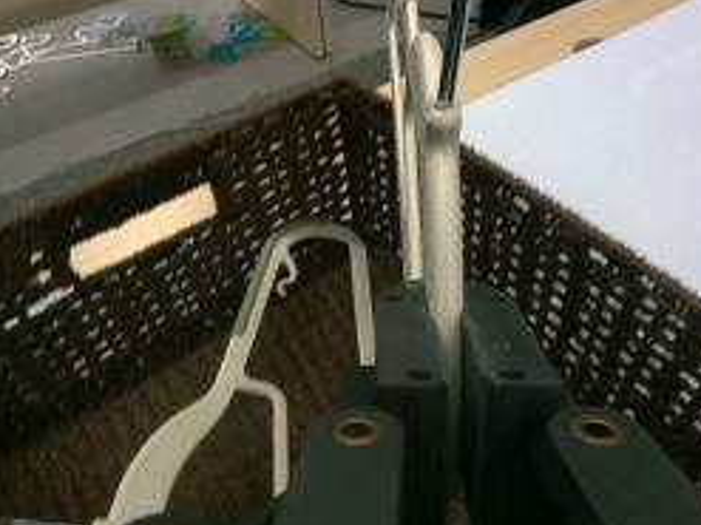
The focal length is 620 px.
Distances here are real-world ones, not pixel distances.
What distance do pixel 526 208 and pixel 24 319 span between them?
0.24 metres

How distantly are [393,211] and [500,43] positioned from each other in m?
0.34

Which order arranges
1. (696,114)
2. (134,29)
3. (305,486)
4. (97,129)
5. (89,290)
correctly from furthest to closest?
(134,29) > (97,129) > (696,114) > (89,290) > (305,486)

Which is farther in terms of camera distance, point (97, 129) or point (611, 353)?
point (97, 129)

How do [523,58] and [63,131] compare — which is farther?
[63,131]

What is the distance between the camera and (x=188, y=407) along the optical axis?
0.33 m

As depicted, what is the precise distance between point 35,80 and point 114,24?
31.9 cm

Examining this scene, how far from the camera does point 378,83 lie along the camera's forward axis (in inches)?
66.57

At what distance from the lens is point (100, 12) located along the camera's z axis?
2.10 meters

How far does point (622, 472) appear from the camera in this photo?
62 mm

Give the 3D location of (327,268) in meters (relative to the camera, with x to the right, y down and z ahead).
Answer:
(-0.014, 0.004, 0.393)

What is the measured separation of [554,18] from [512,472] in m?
0.67

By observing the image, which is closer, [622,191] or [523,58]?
[622,191]

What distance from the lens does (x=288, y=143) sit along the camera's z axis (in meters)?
0.35

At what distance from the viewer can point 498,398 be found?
0.08 metres

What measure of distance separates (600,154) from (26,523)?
1.418ft

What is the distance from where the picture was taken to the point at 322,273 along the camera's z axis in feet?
1.29

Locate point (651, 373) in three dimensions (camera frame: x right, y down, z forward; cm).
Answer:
(12.3, 4.5, 24.2)

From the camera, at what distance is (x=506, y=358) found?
0.267ft

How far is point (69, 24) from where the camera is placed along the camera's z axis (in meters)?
2.10

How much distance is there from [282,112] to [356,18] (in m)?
1.75

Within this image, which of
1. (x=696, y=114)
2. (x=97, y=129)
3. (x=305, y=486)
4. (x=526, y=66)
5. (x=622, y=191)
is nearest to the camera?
(x=305, y=486)

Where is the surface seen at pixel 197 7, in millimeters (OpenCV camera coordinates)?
(-491, -824, 2058)
